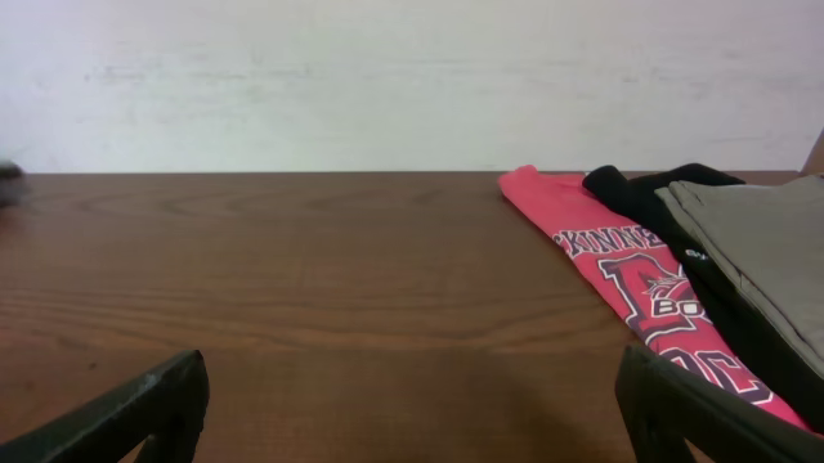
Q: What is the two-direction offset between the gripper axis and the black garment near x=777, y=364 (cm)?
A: You'd move 25.4 centimeters right and 13.2 centimeters down.
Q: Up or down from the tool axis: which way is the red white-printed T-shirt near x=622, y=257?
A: It's down.
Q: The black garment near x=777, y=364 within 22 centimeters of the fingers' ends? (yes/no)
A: No.
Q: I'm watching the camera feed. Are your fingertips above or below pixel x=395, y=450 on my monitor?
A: In the shot, the fingertips are above pixel x=395, y=450.
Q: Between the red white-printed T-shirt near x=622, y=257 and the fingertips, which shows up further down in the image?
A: In the image, the fingertips appear further down.
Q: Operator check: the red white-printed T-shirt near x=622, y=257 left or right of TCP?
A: It's right for the red white-printed T-shirt near x=622, y=257.
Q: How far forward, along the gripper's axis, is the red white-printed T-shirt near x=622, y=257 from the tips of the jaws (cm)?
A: About 28.9 centimeters along the axis.
